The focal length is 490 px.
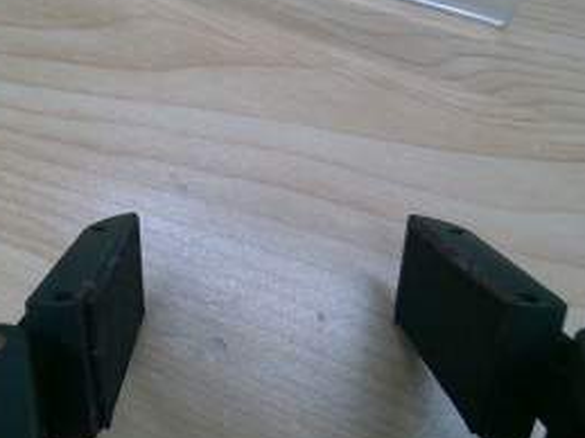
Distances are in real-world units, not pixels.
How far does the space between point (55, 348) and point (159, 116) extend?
0.301 ft

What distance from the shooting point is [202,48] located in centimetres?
15.7

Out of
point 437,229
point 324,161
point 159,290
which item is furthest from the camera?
point 324,161

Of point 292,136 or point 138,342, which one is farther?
point 292,136

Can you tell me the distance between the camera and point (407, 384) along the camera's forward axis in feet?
0.362

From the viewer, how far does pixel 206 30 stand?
0.161m

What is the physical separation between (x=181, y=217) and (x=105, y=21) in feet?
0.270

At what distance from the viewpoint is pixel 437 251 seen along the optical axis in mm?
88

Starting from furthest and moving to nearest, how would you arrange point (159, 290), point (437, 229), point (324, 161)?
point (324, 161) → point (159, 290) → point (437, 229)

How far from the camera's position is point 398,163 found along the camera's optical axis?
141mm

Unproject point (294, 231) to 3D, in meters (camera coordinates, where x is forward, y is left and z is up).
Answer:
(0.127, 0.000, -0.003)

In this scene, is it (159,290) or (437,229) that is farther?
(159,290)

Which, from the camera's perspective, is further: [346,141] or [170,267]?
[346,141]

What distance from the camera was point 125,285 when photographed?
83 mm

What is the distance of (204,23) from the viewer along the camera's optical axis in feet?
0.534

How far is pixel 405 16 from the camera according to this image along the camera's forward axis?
17.3 centimetres

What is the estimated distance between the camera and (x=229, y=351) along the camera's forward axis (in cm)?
10.9

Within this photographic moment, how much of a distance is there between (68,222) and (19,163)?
26mm

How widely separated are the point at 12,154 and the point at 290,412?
0.101 m

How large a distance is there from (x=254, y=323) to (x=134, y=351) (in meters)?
0.028

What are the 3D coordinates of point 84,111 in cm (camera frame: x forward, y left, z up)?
(14.0, 6.2, 3.2)

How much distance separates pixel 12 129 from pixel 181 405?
93 millimetres

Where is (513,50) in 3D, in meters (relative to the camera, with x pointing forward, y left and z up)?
(0.169, -0.070, 0.054)
